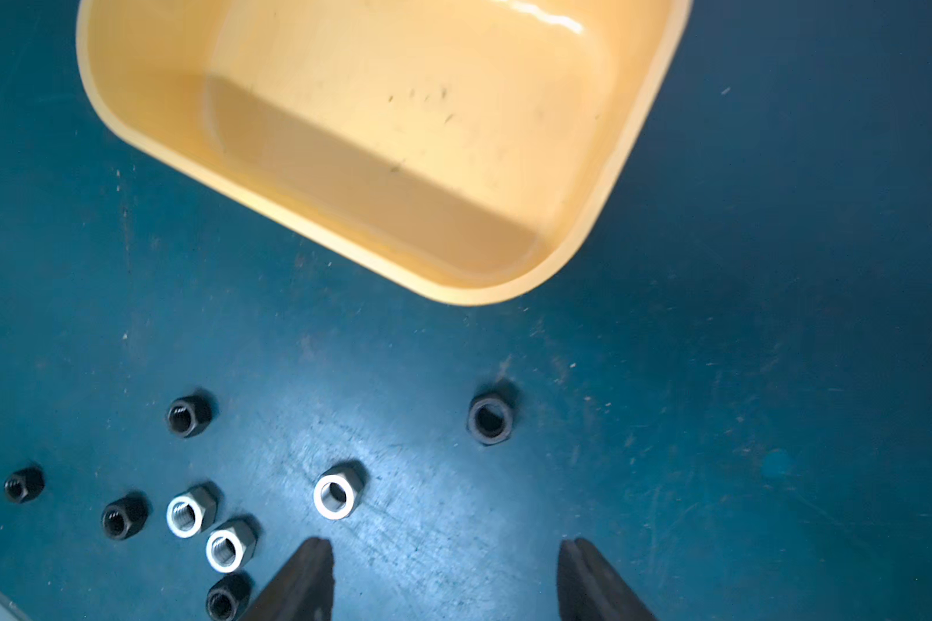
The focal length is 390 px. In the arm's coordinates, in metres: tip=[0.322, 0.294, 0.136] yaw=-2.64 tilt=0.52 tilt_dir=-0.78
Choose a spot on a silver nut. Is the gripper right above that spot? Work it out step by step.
Silver nut: at (190, 514)
Where the gripper would land: (473, 448)
Gap right in the picture ~ -0.174 m
Gap up in the picture ~ -0.046 m
Picture right, in the arm's axes = (cos(yaw), sin(yaw)) = (cos(-2.64), sin(-2.64)) = (-0.877, -0.481)
Picture up, in the arm's axes = (-sin(yaw), cos(yaw)) = (0.481, -0.877)
Move = gap right * picture right + gap up * picture up = -0.174 * (-0.877, -0.481) + (-0.046) * (0.481, -0.877) = (0.130, 0.124) m
New position = tip + move = (0.322, 0.294) + (0.130, 0.124) = (0.452, 0.418) m
Distance to move = sqrt(0.130**2 + 0.124**2) = 0.180 m
Lined up (within 0.02 m)? 0.180 >= 0.02, so no
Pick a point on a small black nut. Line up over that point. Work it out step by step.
Small black nut: at (190, 410)
Where the gripper would land: (473, 448)
Gap right in the picture ~ -0.167 m
Gap up in the picture ~ 0.015 m
Picture right, in the arm's axes = (cos(yaw), sin(yaw)) = (cos(-2.64), sin(-2.64)) = (-0.877, -0.481)
Picture up, in the arm's axes = (-sin(yaw), cos(yaw)) = (0.481, -0.877)
Move = gap right * picture right + gap up * picture up = -0.167 * (-0.877, -0.481) + 0.015 * (0.481, -0.877) = (0.154, 0.067) m
New position = tip + move = (0.322, 0.294) + (0.154, 0.067) = (0.476, 0.361) m
Distance to move = sqrt(0.154**2 + 0.067**2) = 0.168 m
Already lined up (within 0.02 m)? 0.168 >= 0.02, so no
